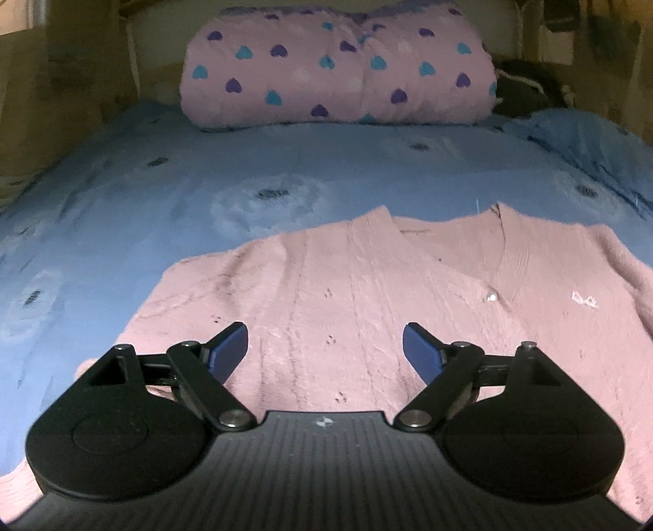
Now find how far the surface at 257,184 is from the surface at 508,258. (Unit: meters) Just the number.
0.362
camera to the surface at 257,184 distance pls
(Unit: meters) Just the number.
0.449
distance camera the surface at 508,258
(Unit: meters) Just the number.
0.273
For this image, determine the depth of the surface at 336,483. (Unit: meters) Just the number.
0.041
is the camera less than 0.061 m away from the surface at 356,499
Yes.
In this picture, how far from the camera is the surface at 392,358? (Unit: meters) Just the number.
0.206
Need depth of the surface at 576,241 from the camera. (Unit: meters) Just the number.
0.285
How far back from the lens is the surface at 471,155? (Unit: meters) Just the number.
0.522
